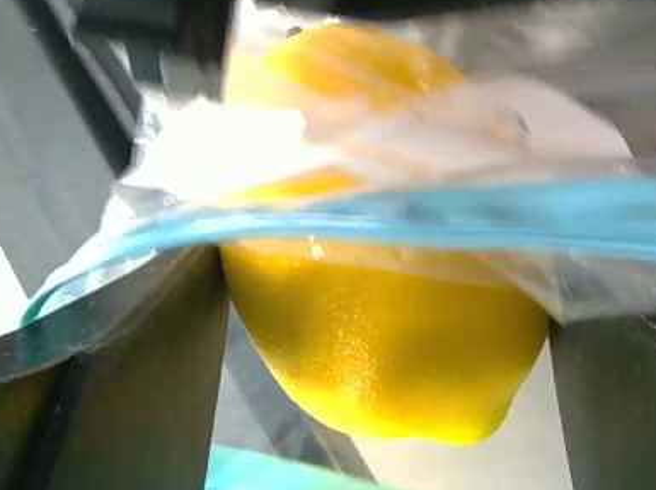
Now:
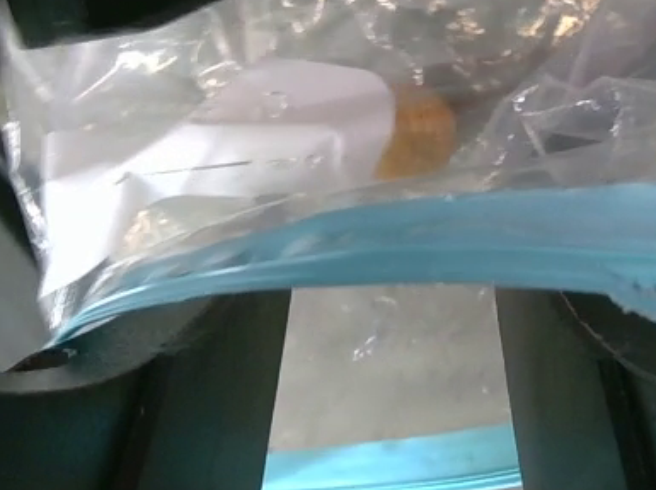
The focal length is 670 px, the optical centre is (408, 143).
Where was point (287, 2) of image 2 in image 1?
out of view
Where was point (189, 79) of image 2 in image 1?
out of view
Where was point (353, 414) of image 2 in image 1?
hidden
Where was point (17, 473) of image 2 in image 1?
on the gripper
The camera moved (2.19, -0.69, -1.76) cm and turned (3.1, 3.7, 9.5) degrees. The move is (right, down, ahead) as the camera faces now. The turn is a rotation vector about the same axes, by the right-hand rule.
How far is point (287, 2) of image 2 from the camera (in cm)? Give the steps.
In image 1: out of view, so can't triangulate
Estimated depth: about 16.5 cm
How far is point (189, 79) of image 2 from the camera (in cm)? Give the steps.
In image 1: out of view, so can't triangulate
Estimated depth: about 17.3 cm
